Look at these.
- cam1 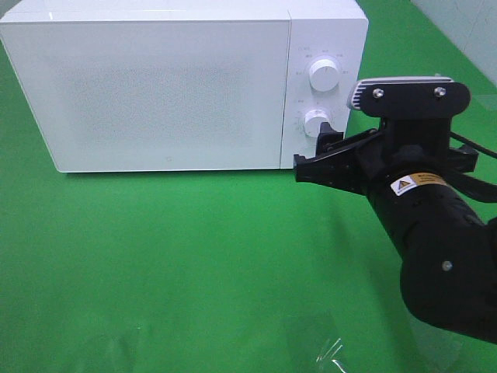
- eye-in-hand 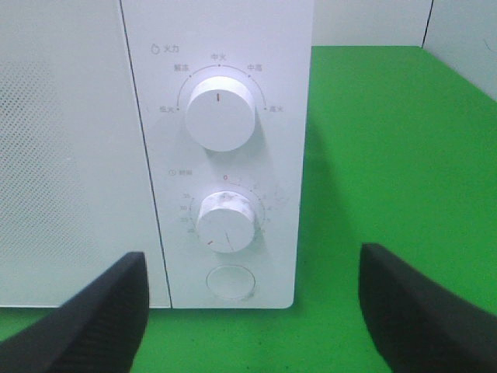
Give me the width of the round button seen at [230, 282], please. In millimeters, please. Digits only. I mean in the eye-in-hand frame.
35

